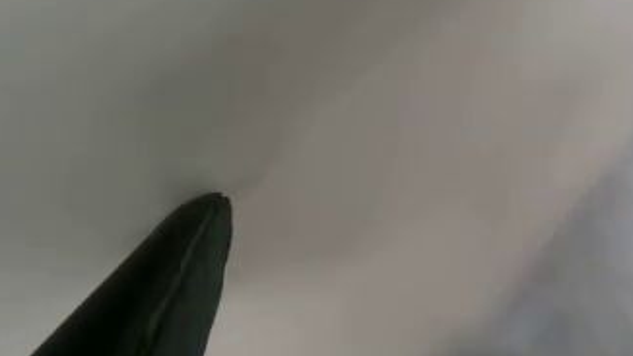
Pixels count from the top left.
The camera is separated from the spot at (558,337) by 58.8 centimeters.
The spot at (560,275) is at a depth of 59.3 centimeters.
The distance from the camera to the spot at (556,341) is 58.9 centimeters.
